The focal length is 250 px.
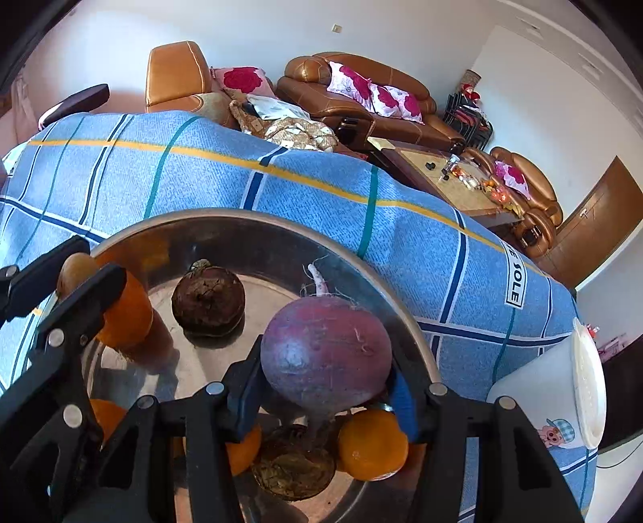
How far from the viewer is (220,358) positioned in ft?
0.421

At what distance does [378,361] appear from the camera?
8.3 cm

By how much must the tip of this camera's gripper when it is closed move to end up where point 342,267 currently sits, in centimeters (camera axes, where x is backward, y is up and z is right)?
(-1.8, 4.2, 1.0)

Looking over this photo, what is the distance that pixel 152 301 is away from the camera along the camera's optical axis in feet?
0.423

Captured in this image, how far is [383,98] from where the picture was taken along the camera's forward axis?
1.801 meters

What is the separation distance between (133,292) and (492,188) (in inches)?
75.69

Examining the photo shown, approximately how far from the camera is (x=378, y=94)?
1775 mm

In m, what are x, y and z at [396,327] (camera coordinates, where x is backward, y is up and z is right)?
(-0.136, -0.029, 0.041)

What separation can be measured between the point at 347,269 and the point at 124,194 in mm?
178

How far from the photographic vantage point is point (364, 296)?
0.146 metres

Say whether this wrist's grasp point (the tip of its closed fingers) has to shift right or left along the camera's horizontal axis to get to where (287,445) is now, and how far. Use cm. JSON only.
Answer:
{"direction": "left", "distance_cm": 1.8}

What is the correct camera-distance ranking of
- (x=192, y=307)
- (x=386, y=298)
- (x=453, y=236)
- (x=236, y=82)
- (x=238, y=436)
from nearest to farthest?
(x=238, y=436) < (x=192, y=307) < (x=386, y=298) < (x=453, y=236) < (x=236, y=82)

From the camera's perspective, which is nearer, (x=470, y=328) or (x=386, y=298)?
(x=386, y=298)

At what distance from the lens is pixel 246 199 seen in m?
0.147

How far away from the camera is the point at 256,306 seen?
150 millimetres

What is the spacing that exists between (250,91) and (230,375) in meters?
1.775

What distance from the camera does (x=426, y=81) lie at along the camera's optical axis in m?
2.305

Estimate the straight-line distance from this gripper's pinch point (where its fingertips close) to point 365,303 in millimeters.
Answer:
36

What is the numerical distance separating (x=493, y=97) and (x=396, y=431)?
4.384 meters

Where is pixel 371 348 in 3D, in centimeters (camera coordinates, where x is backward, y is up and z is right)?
(-8.3, -2.5, 1.7)

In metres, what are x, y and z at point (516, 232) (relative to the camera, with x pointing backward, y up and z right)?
(-2.118, 0.501, 2.148)

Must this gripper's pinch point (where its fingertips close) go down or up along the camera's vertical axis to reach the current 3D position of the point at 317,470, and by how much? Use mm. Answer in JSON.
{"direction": "down", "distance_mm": 52}

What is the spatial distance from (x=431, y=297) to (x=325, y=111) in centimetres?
174.9

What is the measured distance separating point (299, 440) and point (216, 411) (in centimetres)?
5.0

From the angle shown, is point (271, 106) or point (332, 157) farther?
point (271, 106)

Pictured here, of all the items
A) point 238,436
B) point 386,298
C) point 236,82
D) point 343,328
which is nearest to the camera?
point 238,436
